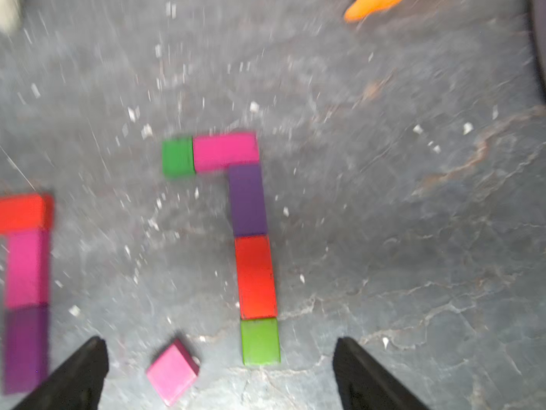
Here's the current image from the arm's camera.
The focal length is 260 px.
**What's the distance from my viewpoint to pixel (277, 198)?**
247 mm

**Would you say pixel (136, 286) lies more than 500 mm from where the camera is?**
No

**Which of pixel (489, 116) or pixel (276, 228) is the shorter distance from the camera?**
Pixel (276, 228)

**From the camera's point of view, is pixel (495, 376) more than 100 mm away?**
Yes

